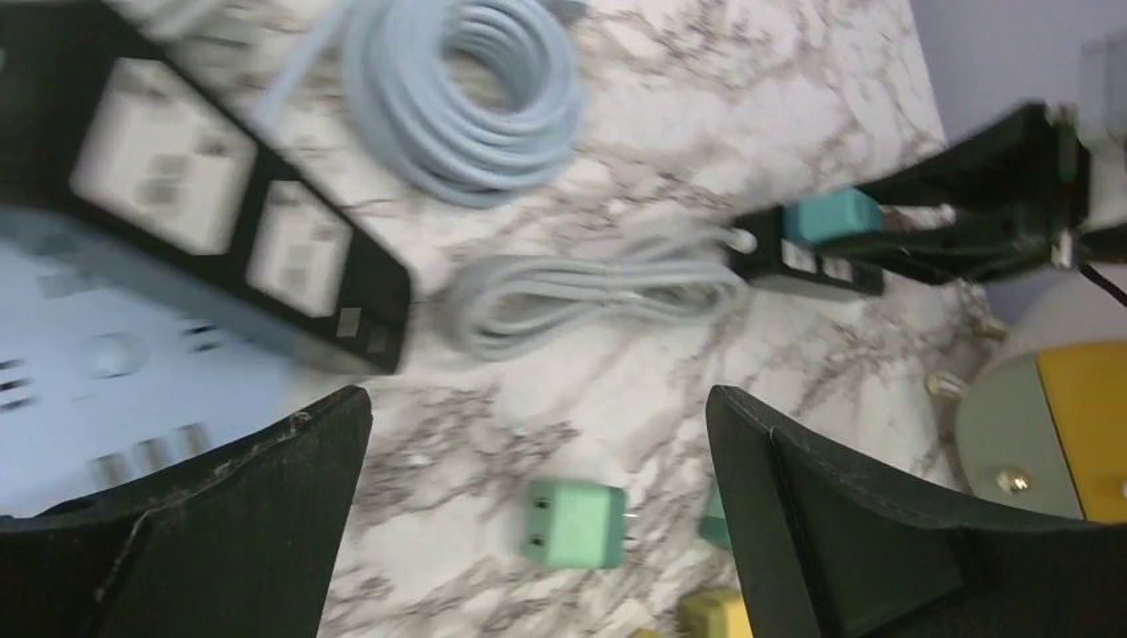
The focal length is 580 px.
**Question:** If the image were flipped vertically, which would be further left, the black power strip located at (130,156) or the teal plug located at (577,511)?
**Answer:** the black power strip

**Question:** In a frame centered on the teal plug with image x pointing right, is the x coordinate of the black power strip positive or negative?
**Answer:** negative

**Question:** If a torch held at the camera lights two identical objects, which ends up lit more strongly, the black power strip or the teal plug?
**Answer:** the black power strip

